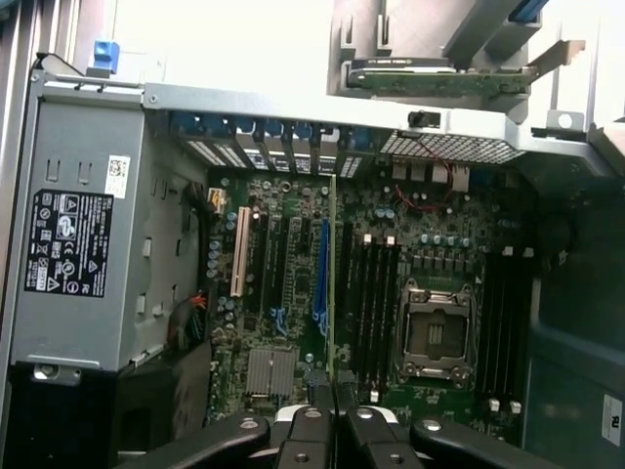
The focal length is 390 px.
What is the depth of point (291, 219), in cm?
38.2
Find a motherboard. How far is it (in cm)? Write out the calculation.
Pixel: (428, 268)
Opposite edges: (211, 287), (522, 308)
Apparent size = sqrt((522 - 211)^2 + (308 - 287)^2) = 312 px
True size: about 30.6 cm
Depth = focal length * true size / apparent size = 390 * 30.6 / 312 = 38.2 cm
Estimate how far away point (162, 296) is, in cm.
29.8
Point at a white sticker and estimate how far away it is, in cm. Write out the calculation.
Pixel: (118, 170)
Opposite edges: (114, 196), (120, 156)
Apparent size = sqrt((120 - 114)^2 + (196 - 156)^2) = 40 px
True size: about 2.6 cm
Depth = focal length * true size / apparent size = 390 * 2.6 / 40 = 25.4 cm
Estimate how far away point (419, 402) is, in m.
0.376
